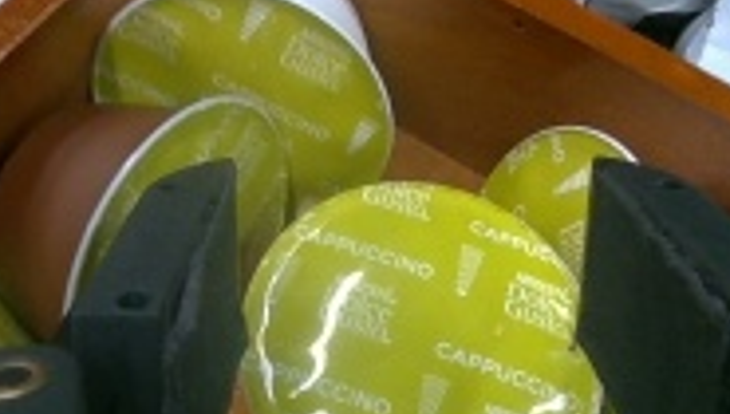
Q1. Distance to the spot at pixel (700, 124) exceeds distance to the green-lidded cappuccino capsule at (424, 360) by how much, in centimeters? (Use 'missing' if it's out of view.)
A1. It's 2.1 cm deeper.

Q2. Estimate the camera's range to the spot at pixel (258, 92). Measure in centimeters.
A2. Somewhere near 14.2 cm.

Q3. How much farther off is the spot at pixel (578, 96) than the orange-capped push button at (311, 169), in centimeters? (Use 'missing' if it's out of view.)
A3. missing

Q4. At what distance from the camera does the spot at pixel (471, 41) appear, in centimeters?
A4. 15.4 cm, roughly.

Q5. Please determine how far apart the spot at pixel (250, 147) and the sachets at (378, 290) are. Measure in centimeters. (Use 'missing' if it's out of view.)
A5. missing

